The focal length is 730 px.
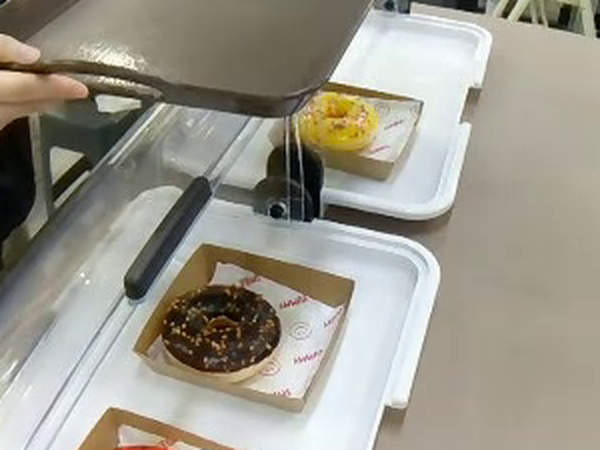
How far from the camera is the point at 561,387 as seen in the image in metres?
0.553

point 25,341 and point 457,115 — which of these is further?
point 457,115

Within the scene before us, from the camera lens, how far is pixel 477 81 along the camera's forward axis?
87.2 cm

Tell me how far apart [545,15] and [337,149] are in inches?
56.65

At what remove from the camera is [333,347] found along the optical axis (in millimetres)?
565

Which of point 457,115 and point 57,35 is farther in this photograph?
point 457,115

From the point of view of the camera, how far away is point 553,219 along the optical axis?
2.328ft

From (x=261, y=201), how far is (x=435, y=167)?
205 mm

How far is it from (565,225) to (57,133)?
139.9 cm

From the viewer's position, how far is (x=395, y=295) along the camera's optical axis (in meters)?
0.616

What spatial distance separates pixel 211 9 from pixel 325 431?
0.343 meters

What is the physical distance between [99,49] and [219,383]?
0.263m

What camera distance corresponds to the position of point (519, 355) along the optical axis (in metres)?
0.579

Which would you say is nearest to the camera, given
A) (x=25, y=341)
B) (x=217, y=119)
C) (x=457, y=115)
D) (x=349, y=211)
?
(x=25, y=341)

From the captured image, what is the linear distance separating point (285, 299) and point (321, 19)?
230mm

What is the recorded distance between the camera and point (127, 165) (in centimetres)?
50.0

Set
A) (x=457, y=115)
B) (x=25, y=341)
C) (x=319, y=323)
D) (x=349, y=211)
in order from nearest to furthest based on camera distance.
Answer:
(x=25, y=341)
(x=319, y=323)
(x=349, y=211)
(x=457, y=115)

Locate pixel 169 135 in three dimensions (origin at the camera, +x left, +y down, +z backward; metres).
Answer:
(0.095, -0.065, -0.517)

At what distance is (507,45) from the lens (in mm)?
1006

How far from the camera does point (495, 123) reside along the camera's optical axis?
844 mm

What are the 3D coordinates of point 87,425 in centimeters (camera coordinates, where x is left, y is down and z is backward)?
(16.4, 14.8, -51.9)

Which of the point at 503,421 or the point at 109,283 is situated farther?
the point at 503,421

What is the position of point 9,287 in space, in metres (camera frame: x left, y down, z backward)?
(0.178, 0.036, -0.418)
